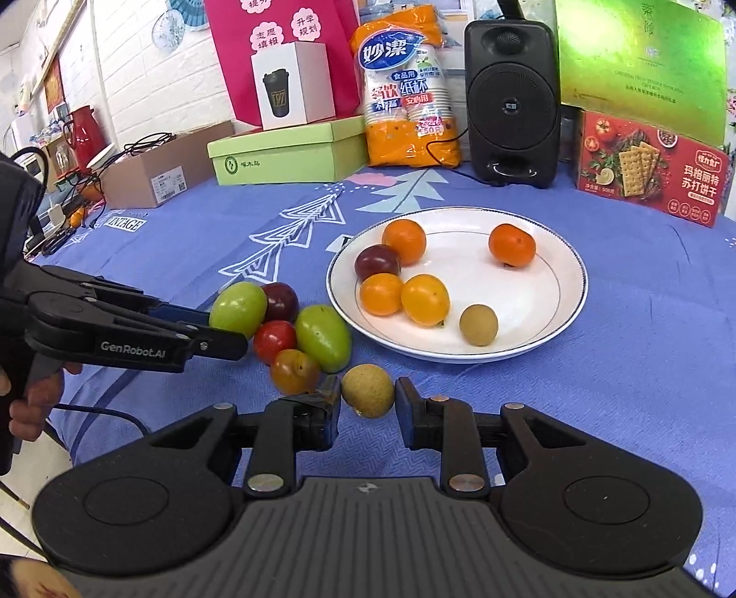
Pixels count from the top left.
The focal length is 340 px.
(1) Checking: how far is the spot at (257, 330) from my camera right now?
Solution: It's 223 millimetres away.
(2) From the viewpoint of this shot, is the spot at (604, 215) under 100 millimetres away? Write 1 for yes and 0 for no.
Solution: 0
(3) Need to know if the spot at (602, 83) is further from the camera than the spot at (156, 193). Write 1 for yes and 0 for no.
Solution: 0
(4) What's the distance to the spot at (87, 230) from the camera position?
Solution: That's 581 millimetres.
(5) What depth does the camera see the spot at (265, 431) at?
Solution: 75 millimetres.
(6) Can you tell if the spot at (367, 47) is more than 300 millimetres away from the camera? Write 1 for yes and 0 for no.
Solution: 1
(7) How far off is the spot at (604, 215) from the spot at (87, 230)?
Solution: Close to 960 millimetres.
